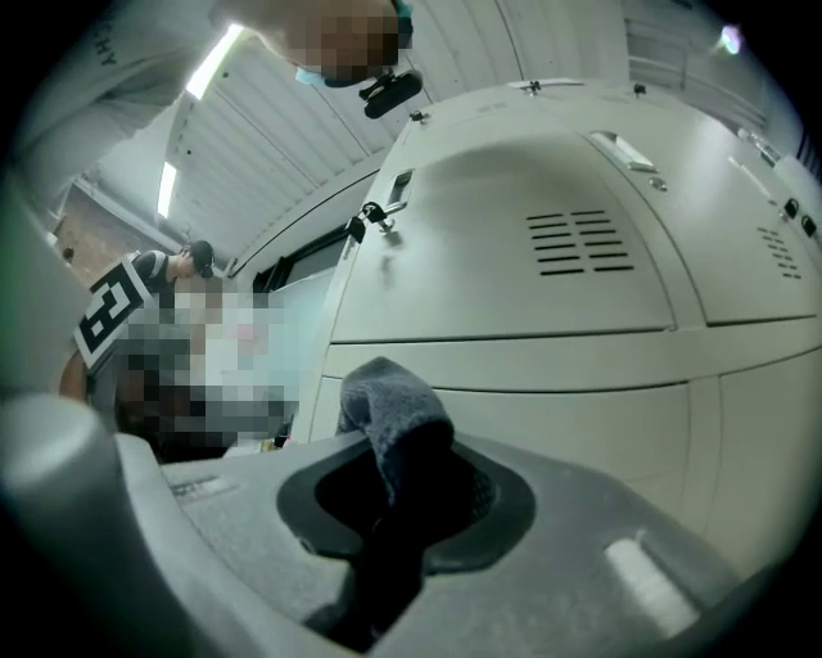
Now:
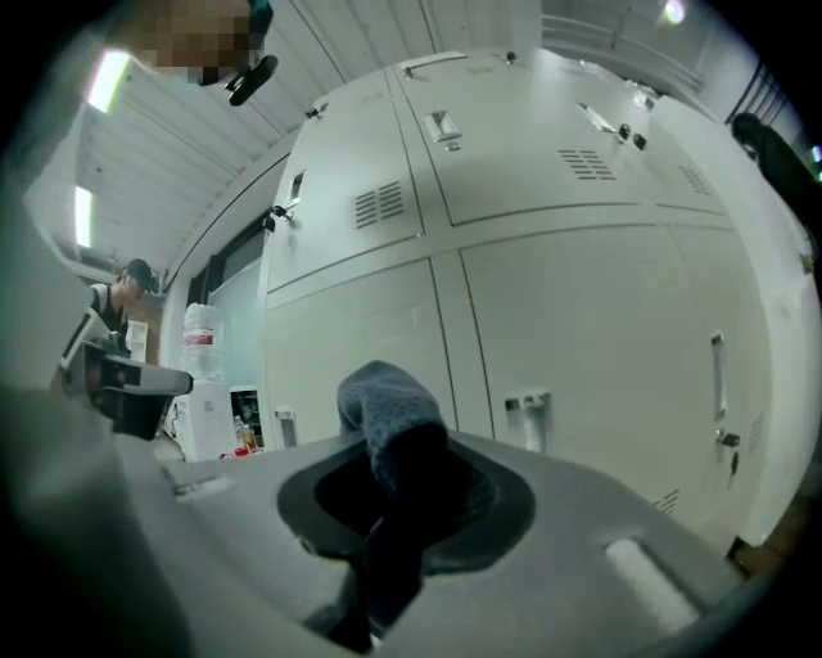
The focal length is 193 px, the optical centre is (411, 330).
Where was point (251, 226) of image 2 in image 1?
[326, 236]
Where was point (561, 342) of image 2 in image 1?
out of view
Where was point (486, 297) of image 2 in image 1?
out of view
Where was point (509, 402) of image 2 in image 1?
out of view
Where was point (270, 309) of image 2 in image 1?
[332, 373]
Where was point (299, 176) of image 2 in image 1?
[405, 176]
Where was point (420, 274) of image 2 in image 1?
[672, 414]
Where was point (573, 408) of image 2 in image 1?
out of view
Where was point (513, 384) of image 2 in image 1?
out of view
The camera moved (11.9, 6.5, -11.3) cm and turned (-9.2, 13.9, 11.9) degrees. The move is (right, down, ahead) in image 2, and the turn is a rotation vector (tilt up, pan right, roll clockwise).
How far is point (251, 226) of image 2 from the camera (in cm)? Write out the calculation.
Match in image 1: (326, 236)
Lens distortion: too large to triangulate
Estimated depth ≈ 171.5 cm
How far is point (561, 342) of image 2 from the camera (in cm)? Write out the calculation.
Match in image 1: out of view, so can't triangulate
Estimated depth ≈ 14.9 cm
